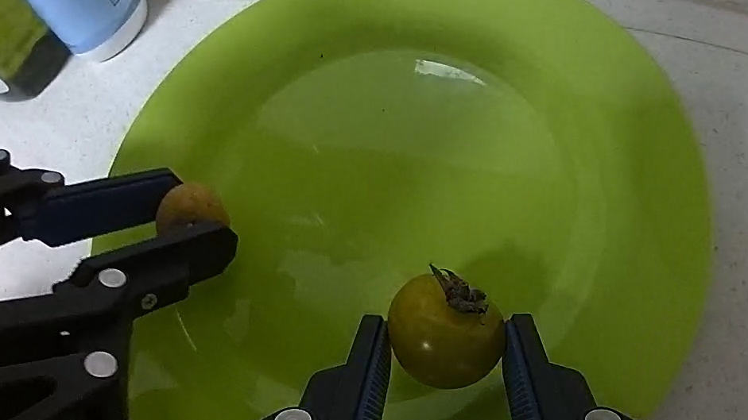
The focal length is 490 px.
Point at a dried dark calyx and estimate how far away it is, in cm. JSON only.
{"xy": [463, 297], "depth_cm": 11.2}
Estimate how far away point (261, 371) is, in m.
0.14
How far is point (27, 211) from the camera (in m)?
0.10
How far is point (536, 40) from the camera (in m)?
0.17
